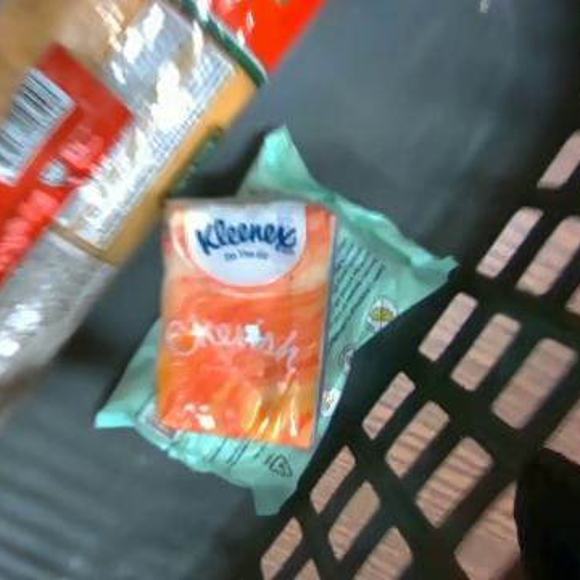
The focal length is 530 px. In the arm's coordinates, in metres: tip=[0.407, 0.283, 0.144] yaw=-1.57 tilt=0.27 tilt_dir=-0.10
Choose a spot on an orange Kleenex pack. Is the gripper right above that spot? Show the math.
Orange Kleenex pack: at (247, 323)
Going straight down, the gripper lands at: (223, 359)
Gap right in the picture: about 0.008 m
Gap up in the picture: about 0.012 m
Picture right, in the arm's axes = (cos(yaw), sin(yaw)) = (cos(-1.57), sin(-1.57)) = (0.001, -1.000)
Picture up, in the arm's axes = (-sin(yaw), cos(yaw)) = (1.000, 0.001)
Move = gap right * picture right + gap up * picture up = 0.008 * (0.001, -1.000) + 0.012 * (1.000, 0.001) = (0.012, -0.008) m
New position = tip + move = (0.407, 0.283) + (0.012, -0.008) = (0.419, 0.275) m
Length of the move = sqrt(0.012^2 + (-0.008)^2) = 0.014 m
Lined up (within 0.02 m)? 0.014 < 0.02, so yes
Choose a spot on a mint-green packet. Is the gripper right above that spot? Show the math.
Mint-green packet: at (384, 265)
Going straight down, the gripper lands at: (223, 359)
Gap right in the picture: about 0.057 m
Gap up in the picture: about 0.026 m
Picture right, in the arm's axes = (cos(yaw), sin(yaw)) = (cos(-1.57), sin(-1.57)) = (0.001, -1.000)
Picture up, in the arm's axes = (-sin(yaw), cos(yaw)) = (1.000, 0.001)
Move = gap right * picture right + gap up * picture up = 0.057 * (0.001, -1.000) + 0.026 * (1.000, 0.001) = (0.026, -0.057) m
New position = tip + move = (0.407, 0.283) + (0.026, -0.057) = (0.433, 0.226) m
Length of the move = sqrt(0.026^2 + (-0.057)^2) = 0.063 m
Lined up (within 0.02 m)? 0.063 >= 0.02, so no
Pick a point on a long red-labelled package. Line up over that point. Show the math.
Long red-labelled package: at (21, 210)
Going straight down, the gripper lands at: (223, 359)
Gap right in the picture: about -0.061 m
Gap up in the picture: about 0.045 m
Picture right, in the arm's axes = (cos(yaw), sin(yaw)) = (cos(-1.57), sin(-1.57)) = (0.001, -1.000)
Picture up, in the arm's axes = (-sin(yaw), cos(yaw)) = (1.000, 0.001)
Move = gap right * picture right + gap up * picture up = -0.061 * (0.001, -1.000) + 0.045 * (1.000, 0.001) = (0.045, 0.061) m
New position = tip + move = (0.407, 0.283) + (0.045, 0.061) = (0.452, 0.344) m
Length of the move = sqrt(0.045^2 + 0.061^2) = 0.076 m
Lined up before the move (within 0.02 m)? 0.076 >= 0.02, so no
